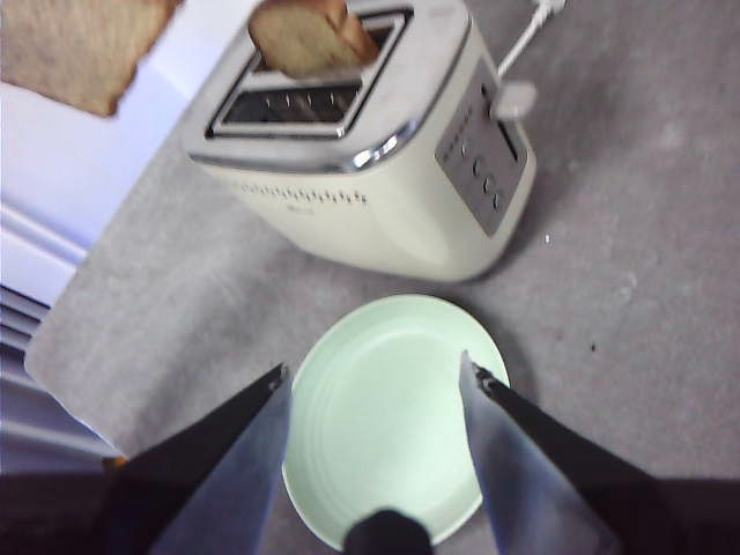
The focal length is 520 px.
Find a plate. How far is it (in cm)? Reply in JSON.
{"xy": [378, 439], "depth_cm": 42.1}
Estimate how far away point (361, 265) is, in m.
0.494
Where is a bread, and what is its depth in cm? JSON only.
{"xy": [304, 37], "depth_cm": 38.8}
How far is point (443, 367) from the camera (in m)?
0.422
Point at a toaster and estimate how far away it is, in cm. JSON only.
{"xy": [384, 164], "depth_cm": 31.7}
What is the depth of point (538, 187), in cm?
46.0
